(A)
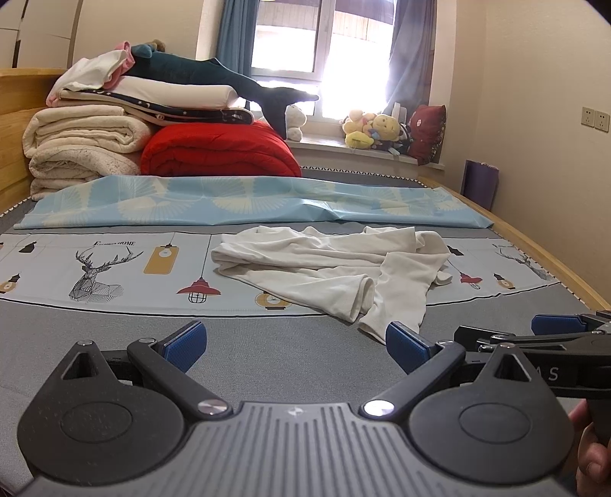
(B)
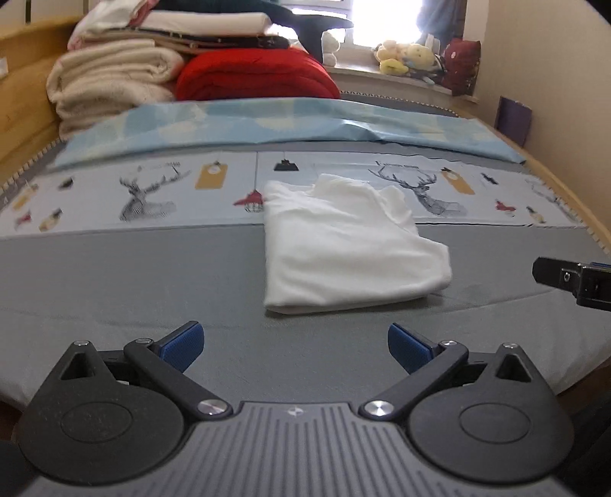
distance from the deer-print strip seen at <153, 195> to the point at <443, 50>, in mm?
2003 millimeters
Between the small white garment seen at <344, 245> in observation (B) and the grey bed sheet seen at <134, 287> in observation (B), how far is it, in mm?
301 millimeters
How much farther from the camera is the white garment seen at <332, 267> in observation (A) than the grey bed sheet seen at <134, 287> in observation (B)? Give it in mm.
251 millimeters
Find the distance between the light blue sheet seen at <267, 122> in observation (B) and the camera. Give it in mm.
799 millimeters
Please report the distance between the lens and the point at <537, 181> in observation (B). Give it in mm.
753 millimeters
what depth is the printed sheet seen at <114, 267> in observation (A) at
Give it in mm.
516 millimeters
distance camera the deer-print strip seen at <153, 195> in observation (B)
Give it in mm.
532 millimeters
